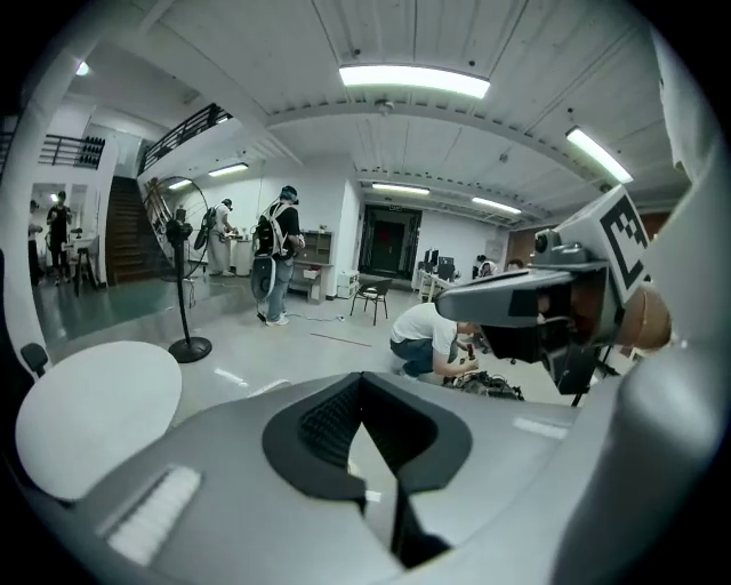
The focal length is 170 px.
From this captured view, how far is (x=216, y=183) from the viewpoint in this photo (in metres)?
3.20

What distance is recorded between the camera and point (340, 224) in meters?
3.16

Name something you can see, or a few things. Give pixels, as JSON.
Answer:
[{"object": "fan stand", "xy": [198, 350]}]

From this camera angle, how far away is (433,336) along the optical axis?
3.847 ft

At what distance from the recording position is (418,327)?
1256 millimetres

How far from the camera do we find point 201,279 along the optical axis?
2.43m

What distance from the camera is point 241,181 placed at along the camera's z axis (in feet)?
10.36

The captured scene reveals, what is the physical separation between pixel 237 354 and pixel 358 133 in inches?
133.22

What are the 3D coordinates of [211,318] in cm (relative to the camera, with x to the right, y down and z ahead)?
(-186.1, 35.2, 173.4)

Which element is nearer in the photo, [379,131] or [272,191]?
[379,131]

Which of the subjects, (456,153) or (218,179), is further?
(218,179)

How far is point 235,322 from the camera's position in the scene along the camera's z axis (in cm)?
186.0

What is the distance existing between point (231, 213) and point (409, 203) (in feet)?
15.08

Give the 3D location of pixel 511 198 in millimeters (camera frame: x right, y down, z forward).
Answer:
(3734, -2296, 3187)

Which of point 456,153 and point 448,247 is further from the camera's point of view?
point 448,247

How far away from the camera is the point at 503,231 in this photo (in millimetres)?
4368

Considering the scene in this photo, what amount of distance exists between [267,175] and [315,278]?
264.6 cm

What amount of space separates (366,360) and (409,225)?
14.224 ft
